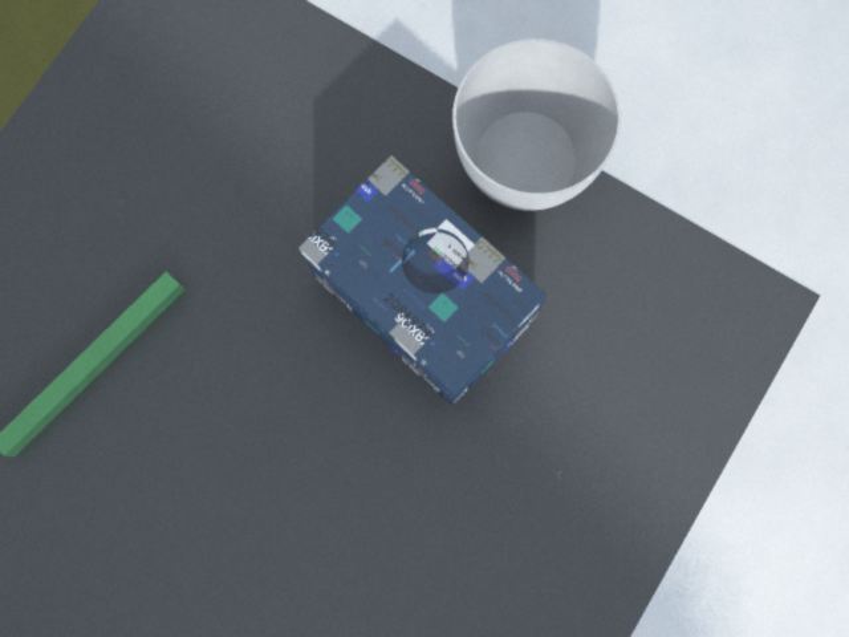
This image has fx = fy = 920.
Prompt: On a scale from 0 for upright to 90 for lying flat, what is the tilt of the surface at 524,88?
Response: 17°

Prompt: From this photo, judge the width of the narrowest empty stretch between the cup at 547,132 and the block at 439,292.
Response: 1.8 centimetres

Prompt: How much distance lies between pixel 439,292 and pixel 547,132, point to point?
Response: 10.7 centimetres

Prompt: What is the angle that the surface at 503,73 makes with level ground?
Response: 80°

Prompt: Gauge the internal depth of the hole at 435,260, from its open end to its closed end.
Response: 0.6 centimetres

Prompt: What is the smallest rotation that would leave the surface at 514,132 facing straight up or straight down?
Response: 0°

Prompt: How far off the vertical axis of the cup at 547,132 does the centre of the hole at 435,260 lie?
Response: 7.4 centimetres

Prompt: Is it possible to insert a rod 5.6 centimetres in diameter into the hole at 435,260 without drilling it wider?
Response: no

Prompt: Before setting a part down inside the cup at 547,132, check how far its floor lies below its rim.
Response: 4.8 centimetres

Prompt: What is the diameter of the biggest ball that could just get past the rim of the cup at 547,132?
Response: 6.7 centimetres

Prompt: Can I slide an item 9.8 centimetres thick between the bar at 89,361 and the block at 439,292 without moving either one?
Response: no

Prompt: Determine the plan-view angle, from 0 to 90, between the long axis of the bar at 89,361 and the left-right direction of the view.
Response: 46°

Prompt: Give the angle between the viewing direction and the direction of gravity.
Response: 11°

